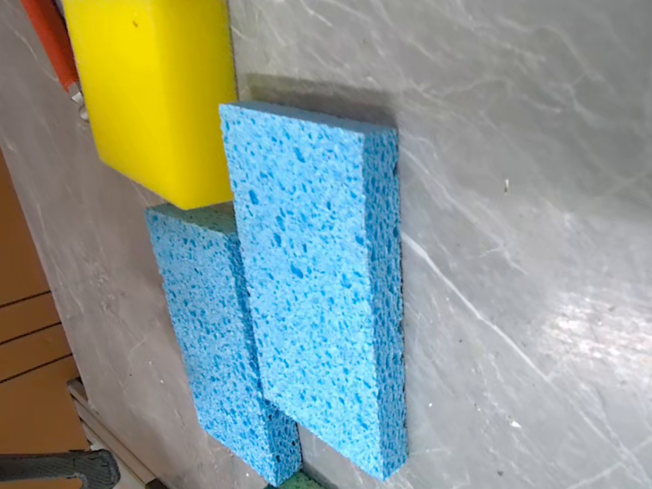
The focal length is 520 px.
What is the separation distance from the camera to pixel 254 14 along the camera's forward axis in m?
0.195

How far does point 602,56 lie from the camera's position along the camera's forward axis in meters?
0.101

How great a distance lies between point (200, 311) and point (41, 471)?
9.6 cm

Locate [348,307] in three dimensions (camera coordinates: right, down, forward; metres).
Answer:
(0.009, 0.020, 0.173)

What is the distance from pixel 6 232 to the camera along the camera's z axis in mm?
620

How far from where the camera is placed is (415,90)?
0.476 ft

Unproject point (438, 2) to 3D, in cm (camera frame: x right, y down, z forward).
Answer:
(2.9, -5.7, 13.1)

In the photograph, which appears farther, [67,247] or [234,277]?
[67,247]

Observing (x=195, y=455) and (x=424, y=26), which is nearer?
(x=424, y=26)

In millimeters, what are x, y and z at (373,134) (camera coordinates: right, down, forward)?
(14, -29, 148)

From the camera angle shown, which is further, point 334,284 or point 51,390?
point 51,390

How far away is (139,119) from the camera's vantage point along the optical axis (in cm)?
22.5

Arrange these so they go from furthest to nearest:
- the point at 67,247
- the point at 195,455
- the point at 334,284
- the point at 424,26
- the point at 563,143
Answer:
1. the point at 67,247
2. the point at 195,455
3. the point at 334,284
4. the point at 424,26
5. the point at 563,143

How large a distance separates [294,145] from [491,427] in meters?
0.104

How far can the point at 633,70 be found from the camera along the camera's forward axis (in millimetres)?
96

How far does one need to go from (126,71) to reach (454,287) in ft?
0.485

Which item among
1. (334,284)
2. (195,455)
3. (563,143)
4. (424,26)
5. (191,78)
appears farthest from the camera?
(195,455)

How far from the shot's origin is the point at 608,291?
11.2 centimetres

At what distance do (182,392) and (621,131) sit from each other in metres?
0.339

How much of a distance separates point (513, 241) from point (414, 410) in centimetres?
8.1

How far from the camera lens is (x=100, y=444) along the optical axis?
2.128 ft

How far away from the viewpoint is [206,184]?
218 mm

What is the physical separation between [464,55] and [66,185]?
1.212 ft
